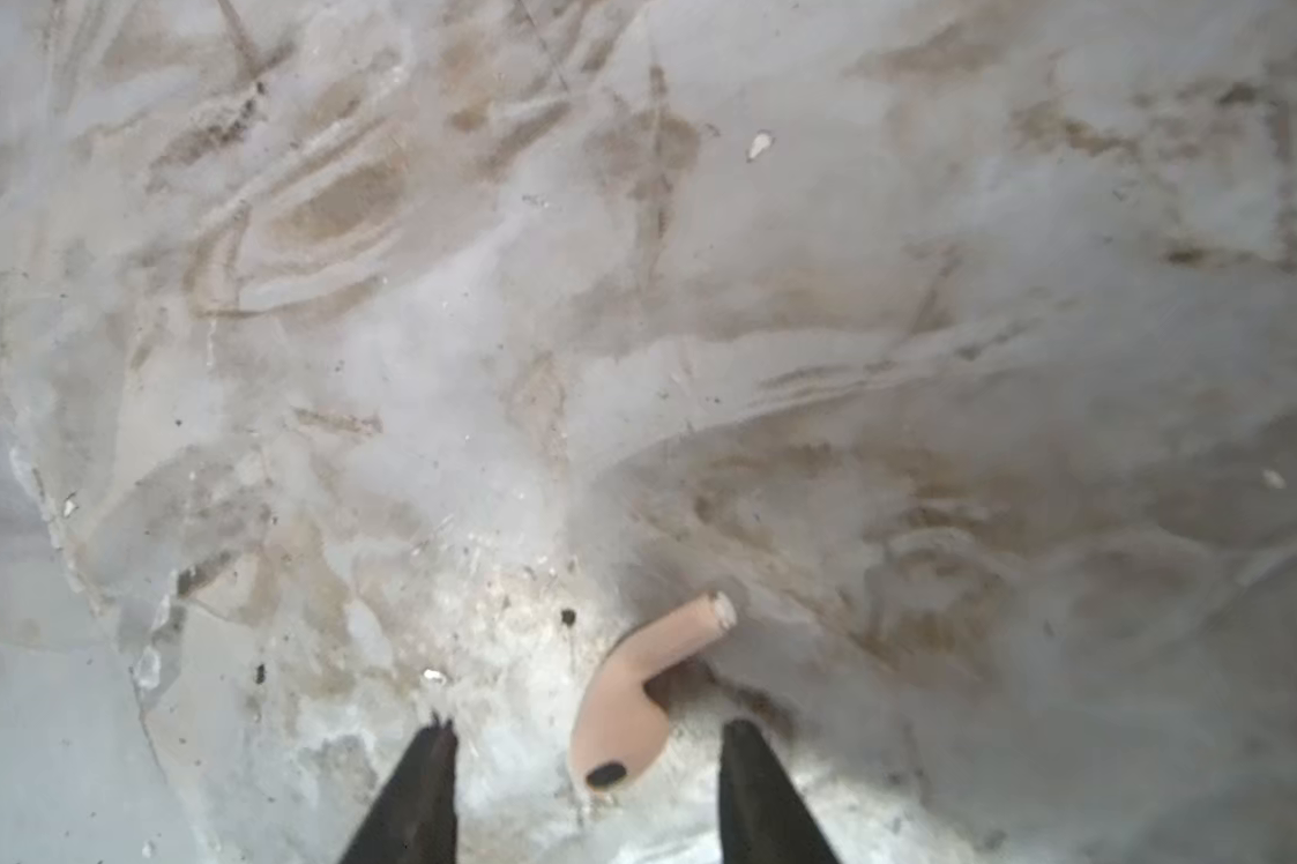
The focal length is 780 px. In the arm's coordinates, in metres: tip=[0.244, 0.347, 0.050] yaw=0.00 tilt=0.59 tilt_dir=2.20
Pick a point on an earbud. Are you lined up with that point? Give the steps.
Earbud: at (623, 723)
Where the gripper would land: (648, 665)
Gap right in the image ≈ -0.004 m
Gap up in the image ≈ -0.009 m
Image right, in the arm's axes = (cos(yaw), sin(yaw)) = (cos(0.00), sin(0.00)) = (1.000, 0.000)
Image up, in the arm's axes = (-sin(yaw), cos(yaw)) = (0.000, 1.000)
Move = gap right × image right + gap up × image up = -0.004 × (1.000, 0.000) + (-0.009) × (0.000, 1.000) = (-0.004, -0.009) m
New position = tip + move = (0.244, 0.347) + (-0.004, -0.009) = (0.240, 0.338) m
Distance to move = √((-0.004)² + (-0.009)²) = 0.010 m
Lined up (within 0.02 m)? 0.010 < 0.02, so yes
